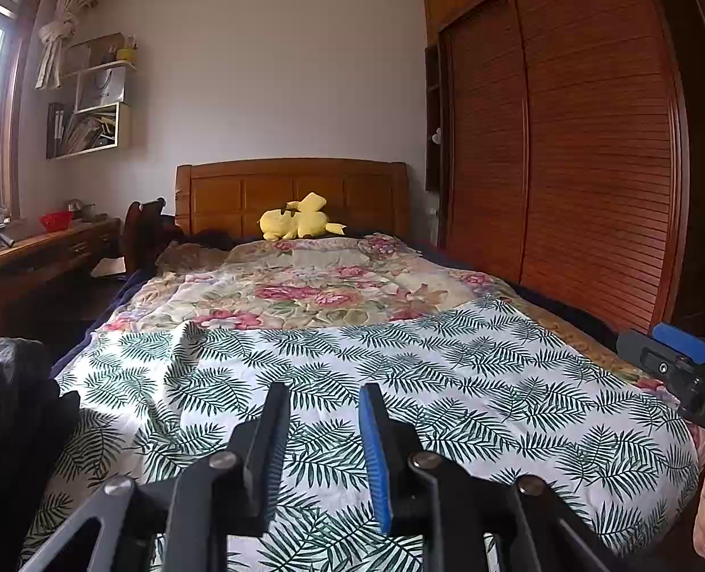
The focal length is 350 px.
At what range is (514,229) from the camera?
4.377 feet

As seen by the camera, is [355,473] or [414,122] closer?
[355,473]

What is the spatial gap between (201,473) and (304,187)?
81.96 inches

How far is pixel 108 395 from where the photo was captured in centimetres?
52.5

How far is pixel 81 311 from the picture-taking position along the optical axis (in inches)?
44.92

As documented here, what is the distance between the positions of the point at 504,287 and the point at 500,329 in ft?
0.939

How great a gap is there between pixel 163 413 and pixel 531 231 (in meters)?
1.322

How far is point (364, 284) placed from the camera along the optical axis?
1.311 metres

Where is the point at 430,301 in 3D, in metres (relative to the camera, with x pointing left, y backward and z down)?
(-0.252, -1.108, 0.047)

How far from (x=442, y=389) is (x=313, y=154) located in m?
1.817

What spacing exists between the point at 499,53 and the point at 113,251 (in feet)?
7.570

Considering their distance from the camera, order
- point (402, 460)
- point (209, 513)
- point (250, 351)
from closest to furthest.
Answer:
1. point (209, 513)
2. point (402, 460)
3. point (250, 351)

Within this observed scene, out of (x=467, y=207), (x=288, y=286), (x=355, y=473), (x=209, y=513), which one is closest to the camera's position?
(x=209, y=513)

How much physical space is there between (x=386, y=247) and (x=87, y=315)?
1.489 metres

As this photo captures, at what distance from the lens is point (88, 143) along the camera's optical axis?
1534 millimetres

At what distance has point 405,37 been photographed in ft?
6.434

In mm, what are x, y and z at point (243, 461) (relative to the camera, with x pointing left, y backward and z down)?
(27, -76, 44)

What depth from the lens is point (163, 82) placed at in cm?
170.2

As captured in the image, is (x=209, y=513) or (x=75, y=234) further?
(x=75, y=234)

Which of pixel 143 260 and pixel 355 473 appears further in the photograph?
pixel 143 260

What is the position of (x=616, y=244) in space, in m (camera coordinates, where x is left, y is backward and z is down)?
(-0.791, -0.818, -0.134)

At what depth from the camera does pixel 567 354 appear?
0.689 m

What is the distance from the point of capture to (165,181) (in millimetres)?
1902
